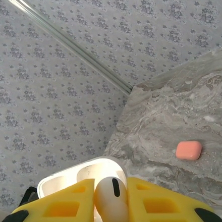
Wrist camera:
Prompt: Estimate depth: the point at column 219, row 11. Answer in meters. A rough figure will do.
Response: 0.52 m

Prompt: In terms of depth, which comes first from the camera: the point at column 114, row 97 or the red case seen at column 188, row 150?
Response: the red case seen at column 188, row 150

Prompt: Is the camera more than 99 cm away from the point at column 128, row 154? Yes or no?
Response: no

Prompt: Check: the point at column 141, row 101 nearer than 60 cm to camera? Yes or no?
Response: no

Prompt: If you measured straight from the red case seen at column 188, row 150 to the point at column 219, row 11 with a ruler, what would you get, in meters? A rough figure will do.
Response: 0.38 m

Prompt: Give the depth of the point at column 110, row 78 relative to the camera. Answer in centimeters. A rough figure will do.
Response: 95 cm

